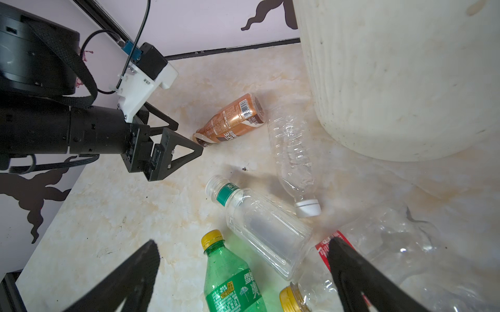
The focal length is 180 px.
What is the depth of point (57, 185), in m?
0.55
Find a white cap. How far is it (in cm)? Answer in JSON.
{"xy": [308, 208], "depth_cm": 22.1}
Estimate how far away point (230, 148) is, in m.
0.35
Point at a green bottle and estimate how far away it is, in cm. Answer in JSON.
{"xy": [230, 278], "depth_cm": 20.1}
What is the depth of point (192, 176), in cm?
35.7
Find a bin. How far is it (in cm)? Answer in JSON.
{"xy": [392, 81], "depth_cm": 12.4}
